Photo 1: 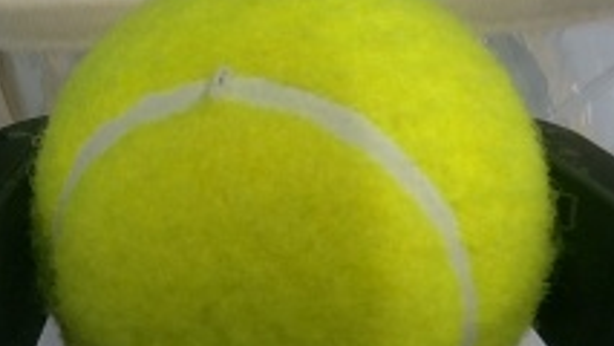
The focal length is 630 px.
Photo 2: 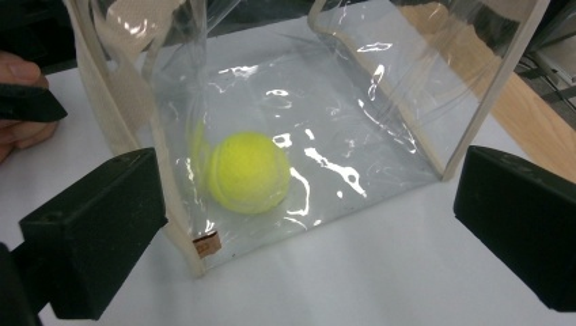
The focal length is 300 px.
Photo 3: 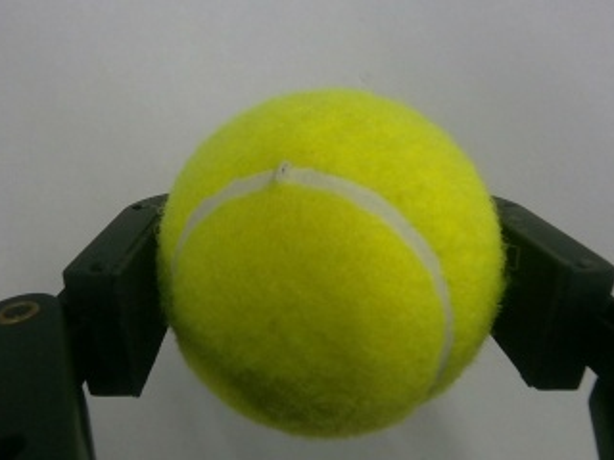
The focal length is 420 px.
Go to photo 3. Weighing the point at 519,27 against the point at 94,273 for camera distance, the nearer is the point at 94,273.
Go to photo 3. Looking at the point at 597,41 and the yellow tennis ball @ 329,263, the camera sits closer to the yellow tennis ball @ 329,263.
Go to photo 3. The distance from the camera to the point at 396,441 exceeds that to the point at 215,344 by 7.2 centimeters.
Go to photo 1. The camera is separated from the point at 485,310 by 7.3 centimeters.
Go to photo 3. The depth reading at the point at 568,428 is 14.4 centimeters.
